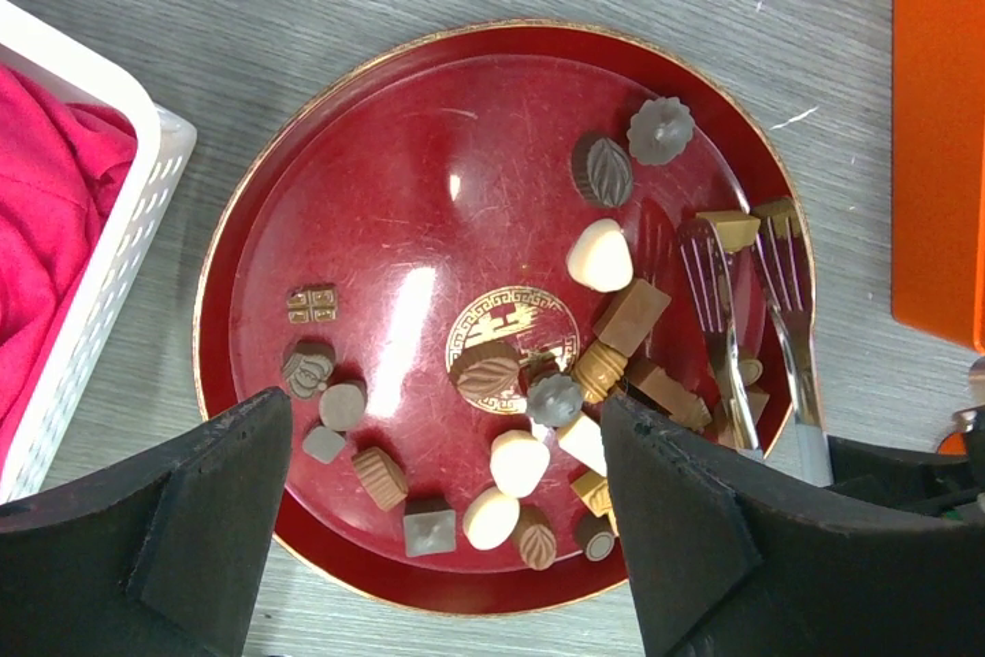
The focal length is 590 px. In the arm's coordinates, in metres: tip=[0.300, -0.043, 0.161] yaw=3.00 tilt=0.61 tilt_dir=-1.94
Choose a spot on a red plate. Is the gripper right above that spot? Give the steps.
Red plate: at (408, 201)
Spot straight below the gripper: (402, 286)
Offset right in the picture ≈ 0.003 m
Offset up in the picture ≈ 0.040 m
Picture right, in the arm's axes = (cos(yaw), sin(yaw)) = (cos(3.00), sin(3.00)) = (-0.990, 0.141)
Picture up, in the arm's axes = (-sin(yaw), cos(yaw)) = (-0.141, -0.990)
Move = offset right · picture right + offset up · picture up = 0.003 · (-0.990, 0.141) + 0.040 · (-0.141, -0.990) = (-0.009, -0.039) m
New position = tip + move = (0.300, -0.043) + (-0.009, -0.039) = (0.291, -0.082) m
Distance to move = √((-0.009)² + (-0.039)²) = 0.040 m
Lined up (within 0.02 m)? 0.040 ≥ 0.02, so no
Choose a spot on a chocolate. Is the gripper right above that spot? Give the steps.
Chocolate: at (379, 472)
Spot straight below the gripper: (402, 286)
Offset right in the picture ≈ -0.015 m
Offset up in the picture ≈ -0.091 m
Picture right, in the arm's axes = (cos(yaw), sin(yaw)) = (cos(3.00), sin(3.00)) = (-0.990, 0.141)
Picture up, in the arm's axes = (-sin(yaw), cos(yaw)) = (-0.141, -0.990)
Move = offset right · picture right + offset up · picture up = -0.015 · (-0.990, 0.141) + (-0.091) · (-0.141, -0.990) = (0.028, 0.088) m
New position = tip + move = (0.300, -0.043) + (0.028, 0.088) = (0.328, 0.045) m
Distance to move = √(0.028² + 0.088²) = 0.092 m
Lined up (within 0.02 m)? 0.092 ≥ 0.02, so no
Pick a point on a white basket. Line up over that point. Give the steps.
White basket: at (33, 48)
Spot straight below the gripper: (402, 286)
Offset right in the picture ≈ -0.109 m
Offset up in the picture ≈ 0.090 m
Picture right, in the arm's axes = (cos(yaw), sin(yaw)) = (cos(3.00), sin(3.00)) = (-0.990, 0.141)
Picture up, in the arm's axes = (-sin(yaw), cos(yaw)) = (-0.141, -0.990)
Move = offset right · picture right + offset up · picture up = -0.109 · (-0.990, 0.141) + 0.090 · (-0.141, -0.990) = (0.095, -0.104) m
New position = tip + move = (0.300, -0.043) + (0.095, -0.104) = (0.395, -0.147) m
Distance to move = √(0.095² + (-0.104)²) = 0.141 m
Lined up already (within 0.02 m)? 0.141 ≥ 0.02, so no
